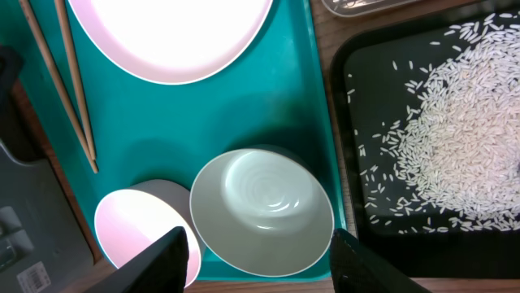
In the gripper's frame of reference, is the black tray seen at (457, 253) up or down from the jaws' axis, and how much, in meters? down 0.107 m
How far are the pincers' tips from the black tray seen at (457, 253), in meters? about 0.224 m
